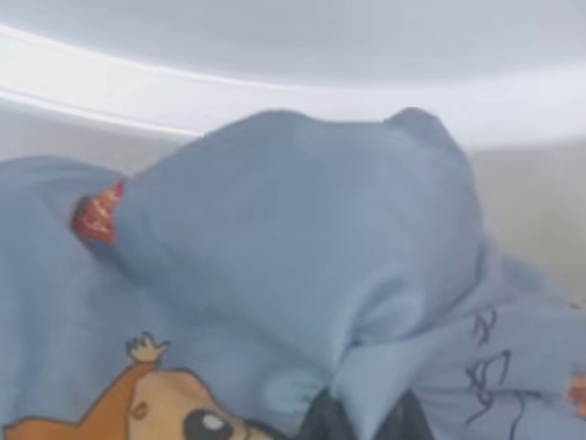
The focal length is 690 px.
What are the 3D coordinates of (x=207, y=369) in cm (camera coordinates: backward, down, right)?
(-10.7, 2.3, -1.3)

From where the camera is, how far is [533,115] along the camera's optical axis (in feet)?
0.652

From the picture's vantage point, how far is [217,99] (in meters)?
0.204

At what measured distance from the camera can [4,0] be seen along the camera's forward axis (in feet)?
0.606

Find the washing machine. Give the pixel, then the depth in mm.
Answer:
[384,3], 183 mm

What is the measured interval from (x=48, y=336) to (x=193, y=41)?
108mm

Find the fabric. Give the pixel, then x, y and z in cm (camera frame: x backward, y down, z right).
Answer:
[159,326], at (-11.2, 1.7, -2.1)

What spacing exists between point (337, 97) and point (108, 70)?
6.3 centimetres

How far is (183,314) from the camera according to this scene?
11.2 cm

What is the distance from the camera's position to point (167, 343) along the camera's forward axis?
111 mm

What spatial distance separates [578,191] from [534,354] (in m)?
0.128

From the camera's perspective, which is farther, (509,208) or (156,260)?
(509,208)

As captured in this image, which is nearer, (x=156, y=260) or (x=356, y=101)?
(x=156, y=260)

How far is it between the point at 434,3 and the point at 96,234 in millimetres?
110

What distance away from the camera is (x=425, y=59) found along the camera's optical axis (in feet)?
0.644

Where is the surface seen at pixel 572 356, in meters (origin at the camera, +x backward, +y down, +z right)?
(-0.112, 0.023, 0.048)

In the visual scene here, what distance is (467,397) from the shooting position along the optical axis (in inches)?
3.97

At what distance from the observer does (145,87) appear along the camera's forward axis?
20.2 centimetres

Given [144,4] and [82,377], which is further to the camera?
[144,4]
